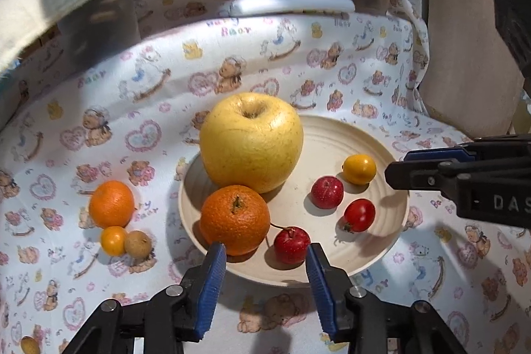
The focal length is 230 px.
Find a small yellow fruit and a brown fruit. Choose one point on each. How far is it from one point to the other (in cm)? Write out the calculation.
Small yellow fruit: pixel (359, 169), depth ≈ 18.5 cm
Brown fruit: pixel (137, 244), depth ≈ 16.1 cm
Offset across the image ≈ 19.5 cm
Depth offset = 18.5 − 16.1 = 2.4 cm
Straight-line distance = √(offset across the image² + depth offset²) = √(19.5² + 2.4²) = 19.6 cm
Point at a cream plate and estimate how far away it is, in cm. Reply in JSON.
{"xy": [372, 149], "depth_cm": 21.2}
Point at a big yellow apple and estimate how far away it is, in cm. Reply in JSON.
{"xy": [251, 140], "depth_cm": 15.4}
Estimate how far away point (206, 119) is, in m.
0.170
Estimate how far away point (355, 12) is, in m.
0.210
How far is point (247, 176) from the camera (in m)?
0.166
